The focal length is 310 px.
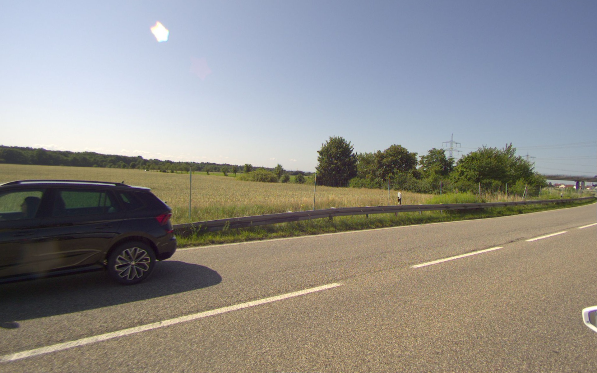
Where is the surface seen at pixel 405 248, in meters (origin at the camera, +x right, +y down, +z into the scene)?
(2.71, 1.47, 7.90)

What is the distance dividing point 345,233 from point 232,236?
16.8 ft

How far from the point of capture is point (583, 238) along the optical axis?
9705 mm

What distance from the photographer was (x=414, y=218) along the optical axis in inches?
539

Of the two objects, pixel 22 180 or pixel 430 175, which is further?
pixel 430 175

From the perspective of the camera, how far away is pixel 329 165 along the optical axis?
58710 millimetres

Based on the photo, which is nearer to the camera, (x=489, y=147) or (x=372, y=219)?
(x=372, y=219)

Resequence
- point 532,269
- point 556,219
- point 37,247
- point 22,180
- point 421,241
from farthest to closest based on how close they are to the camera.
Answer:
point 22,180
point 556,219
point 421,241
point 532,269
point 37,247

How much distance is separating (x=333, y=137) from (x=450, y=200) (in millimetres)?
43592

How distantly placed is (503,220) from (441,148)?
52.3 metres

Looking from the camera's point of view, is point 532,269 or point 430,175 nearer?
point 532,269

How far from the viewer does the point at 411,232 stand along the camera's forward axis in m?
10.4

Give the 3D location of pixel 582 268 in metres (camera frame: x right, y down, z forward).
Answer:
(5.68, 1.55, 6.17)

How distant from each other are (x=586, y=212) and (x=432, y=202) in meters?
12.3

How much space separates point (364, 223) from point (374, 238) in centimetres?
234

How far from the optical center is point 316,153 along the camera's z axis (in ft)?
203

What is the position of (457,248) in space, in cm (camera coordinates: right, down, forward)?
(406, 149, 790)

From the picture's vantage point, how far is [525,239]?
9.47 m

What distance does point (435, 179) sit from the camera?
44634mm

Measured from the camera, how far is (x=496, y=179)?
40886 millimetres

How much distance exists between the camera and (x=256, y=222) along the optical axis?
9.28 meters

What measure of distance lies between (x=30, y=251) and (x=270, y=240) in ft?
17.7

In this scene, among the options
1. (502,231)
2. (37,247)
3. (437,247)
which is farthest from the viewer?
(502,231)
